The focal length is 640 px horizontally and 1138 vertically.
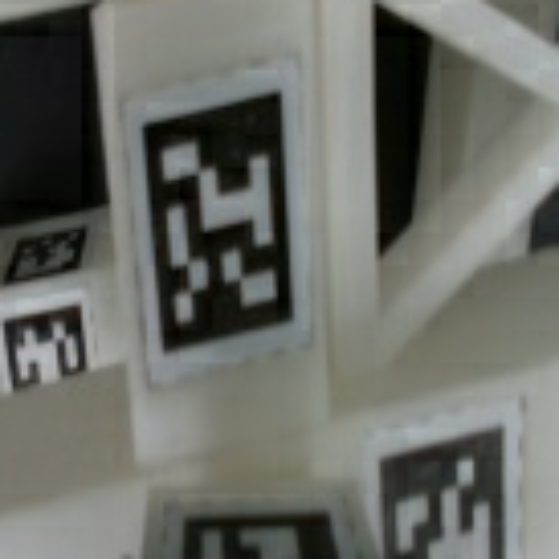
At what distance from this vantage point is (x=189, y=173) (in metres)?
0.09

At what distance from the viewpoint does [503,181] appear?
0.11 m

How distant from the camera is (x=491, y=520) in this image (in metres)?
0.11

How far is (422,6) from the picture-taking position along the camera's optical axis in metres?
0.10

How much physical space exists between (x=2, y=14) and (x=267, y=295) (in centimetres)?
4.3

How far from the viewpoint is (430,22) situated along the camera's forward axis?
0.336 feet

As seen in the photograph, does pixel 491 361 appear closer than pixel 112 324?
Yes

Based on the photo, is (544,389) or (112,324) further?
(112,324)

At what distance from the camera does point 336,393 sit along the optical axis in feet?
0.35

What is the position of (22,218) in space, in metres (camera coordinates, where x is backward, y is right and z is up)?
(-0.184, -0.076, 0.010)

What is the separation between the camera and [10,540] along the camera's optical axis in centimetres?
9.5

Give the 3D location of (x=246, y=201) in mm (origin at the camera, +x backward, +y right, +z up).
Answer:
(-95, -5, 6)

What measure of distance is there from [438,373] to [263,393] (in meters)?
0.03

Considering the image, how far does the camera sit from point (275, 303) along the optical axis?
3.85 inches

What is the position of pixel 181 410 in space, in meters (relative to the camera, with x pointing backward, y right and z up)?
(-0.098, -0.015, -0.011)

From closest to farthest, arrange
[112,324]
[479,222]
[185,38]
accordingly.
[185,38] < [479,222] < [112,324]

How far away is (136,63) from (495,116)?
10.9 cm

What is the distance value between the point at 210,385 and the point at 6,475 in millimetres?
35

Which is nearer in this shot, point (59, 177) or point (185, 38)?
point (185, 38)

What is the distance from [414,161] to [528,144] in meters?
0.09

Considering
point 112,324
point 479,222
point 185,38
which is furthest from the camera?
point 112,324

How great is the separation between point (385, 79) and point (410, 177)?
19 mm

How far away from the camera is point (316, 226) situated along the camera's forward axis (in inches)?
3.80
